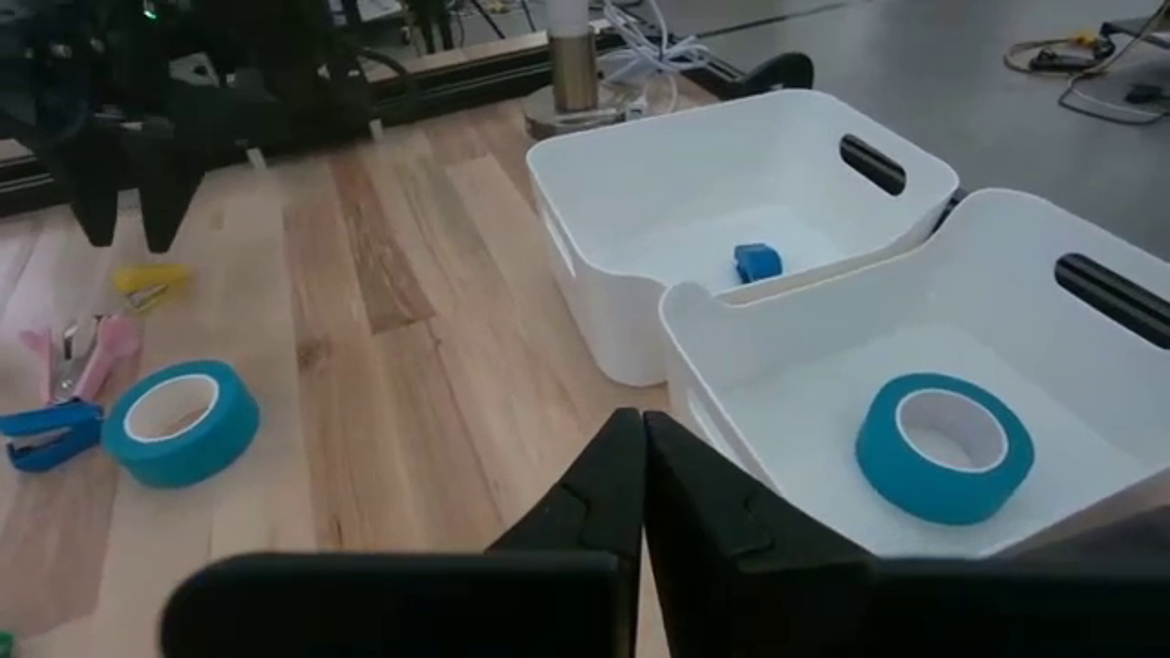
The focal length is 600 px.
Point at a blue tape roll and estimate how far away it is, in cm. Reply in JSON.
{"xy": [927, 404], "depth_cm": 25.9}
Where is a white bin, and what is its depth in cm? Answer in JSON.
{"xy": [664, 189], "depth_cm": 39.4}
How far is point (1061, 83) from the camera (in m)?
2.713
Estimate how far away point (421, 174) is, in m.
0.499
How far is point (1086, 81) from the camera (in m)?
2.722
